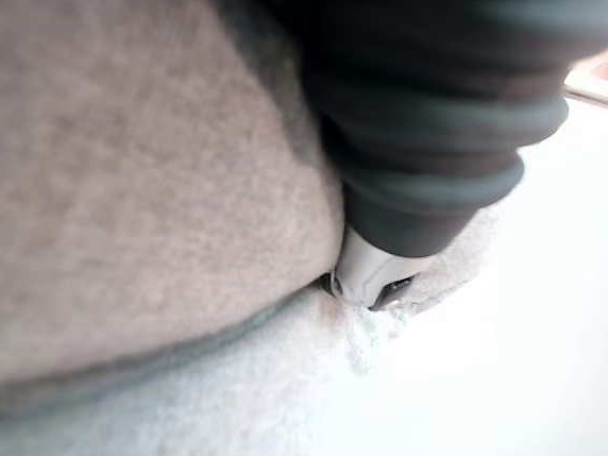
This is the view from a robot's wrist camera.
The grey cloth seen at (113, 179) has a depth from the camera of 5.5 centimeters.
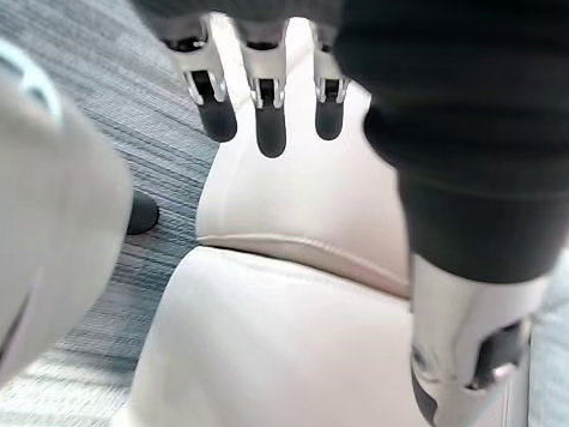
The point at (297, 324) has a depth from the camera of 25.4 centimeters.
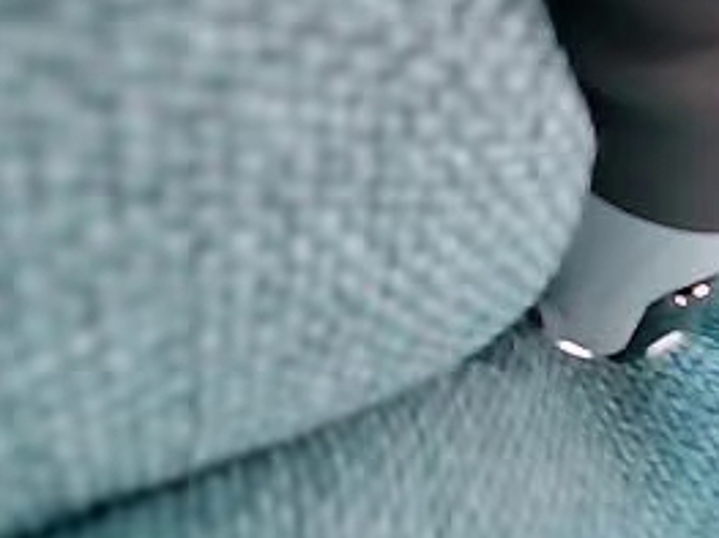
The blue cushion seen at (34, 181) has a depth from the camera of 4.8 centimeters.
